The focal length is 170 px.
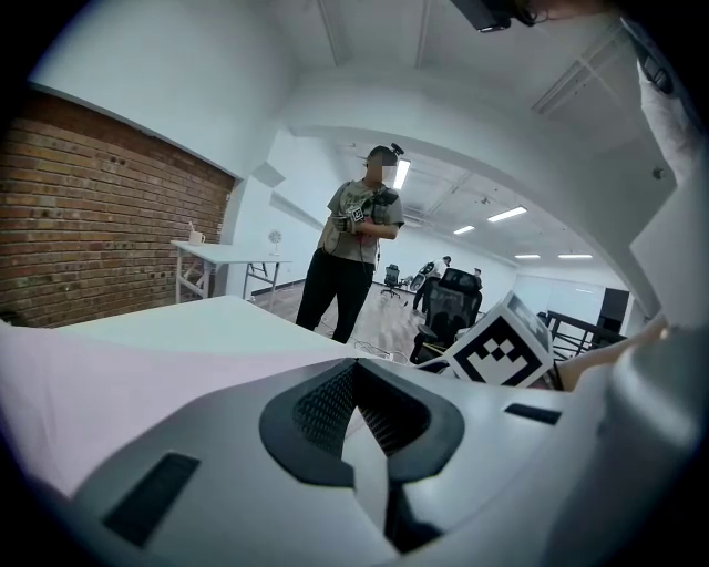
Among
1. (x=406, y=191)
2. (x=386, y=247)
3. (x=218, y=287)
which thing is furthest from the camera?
(x=386, y=247)

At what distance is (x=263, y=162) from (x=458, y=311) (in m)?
2.170

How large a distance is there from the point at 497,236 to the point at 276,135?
5730mm

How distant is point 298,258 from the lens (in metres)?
3.239

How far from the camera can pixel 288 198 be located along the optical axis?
2175mm

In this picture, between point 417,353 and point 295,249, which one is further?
point 295,249

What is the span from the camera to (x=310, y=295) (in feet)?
3.897

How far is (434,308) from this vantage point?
49.03 inches

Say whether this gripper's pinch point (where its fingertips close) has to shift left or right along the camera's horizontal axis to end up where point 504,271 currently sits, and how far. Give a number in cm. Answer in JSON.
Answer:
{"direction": "right", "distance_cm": 476.6}

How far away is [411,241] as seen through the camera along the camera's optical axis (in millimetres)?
4819

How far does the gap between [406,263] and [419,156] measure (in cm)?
300.8

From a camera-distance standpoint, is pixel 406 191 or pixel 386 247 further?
pixel 386 247

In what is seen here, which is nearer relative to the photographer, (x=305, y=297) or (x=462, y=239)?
(x=305, y=297)

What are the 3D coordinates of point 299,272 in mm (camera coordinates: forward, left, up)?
(3456, 1148, 128)

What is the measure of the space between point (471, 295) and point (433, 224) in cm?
429.2

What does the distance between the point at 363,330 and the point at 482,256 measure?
4.528 m

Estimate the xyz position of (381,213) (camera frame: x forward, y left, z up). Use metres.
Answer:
(1.006, -0.180, 0.419)

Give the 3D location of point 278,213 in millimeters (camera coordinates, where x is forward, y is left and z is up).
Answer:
(2201, 1083, 957)

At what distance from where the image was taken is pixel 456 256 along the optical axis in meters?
4.516

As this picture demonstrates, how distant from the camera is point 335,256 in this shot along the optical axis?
111.0 centimetres

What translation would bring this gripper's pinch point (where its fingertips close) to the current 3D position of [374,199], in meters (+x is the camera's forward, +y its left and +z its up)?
(0.893, -0.132, 0.563)

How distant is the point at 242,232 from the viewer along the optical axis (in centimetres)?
151.6

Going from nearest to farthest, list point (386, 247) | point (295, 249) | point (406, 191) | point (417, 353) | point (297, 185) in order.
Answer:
point (417, 353) < point (297, 185) < point (295, 249) < point (406, 191) < point (386, 247)

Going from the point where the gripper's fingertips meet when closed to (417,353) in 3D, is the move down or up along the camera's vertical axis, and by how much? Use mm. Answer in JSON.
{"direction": "down", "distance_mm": 514}

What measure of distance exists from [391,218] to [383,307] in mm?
2766

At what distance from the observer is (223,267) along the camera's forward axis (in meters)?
1.434

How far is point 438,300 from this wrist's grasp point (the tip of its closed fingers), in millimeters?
1309
